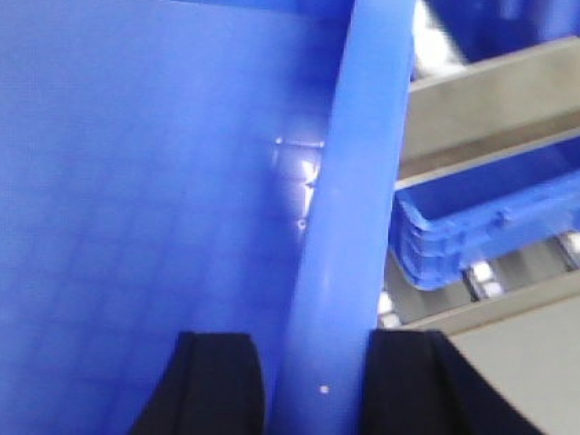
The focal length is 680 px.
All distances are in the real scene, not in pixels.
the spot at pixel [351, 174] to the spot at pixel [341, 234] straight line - 1.3 cm
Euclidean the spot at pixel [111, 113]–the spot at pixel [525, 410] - 84.7 cm
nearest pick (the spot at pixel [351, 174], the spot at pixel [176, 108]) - the spot at pixel [351, 174]
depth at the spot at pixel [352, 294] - 12.0 cm
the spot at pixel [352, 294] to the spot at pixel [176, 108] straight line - 25.0 cm
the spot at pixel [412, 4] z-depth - 17.6 cm
